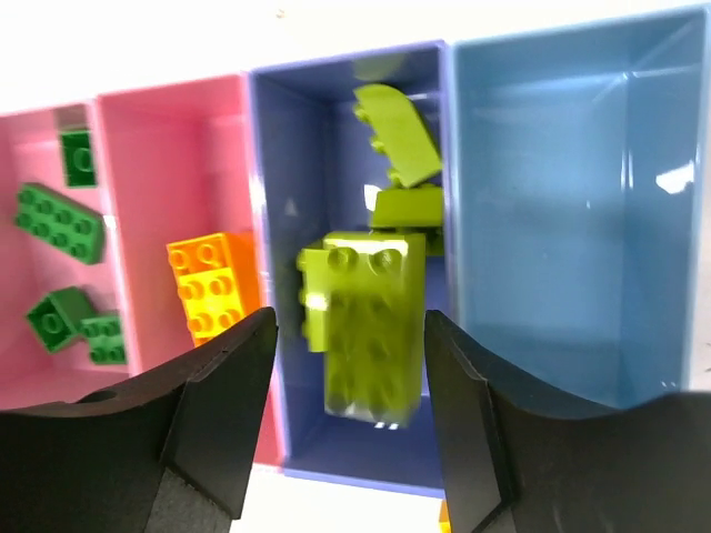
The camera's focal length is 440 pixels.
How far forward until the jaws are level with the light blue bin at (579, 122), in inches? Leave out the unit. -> 3.7
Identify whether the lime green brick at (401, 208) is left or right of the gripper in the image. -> right
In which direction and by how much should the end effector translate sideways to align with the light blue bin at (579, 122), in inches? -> right by 4.0
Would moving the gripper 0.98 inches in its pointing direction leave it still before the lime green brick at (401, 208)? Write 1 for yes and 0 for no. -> 1
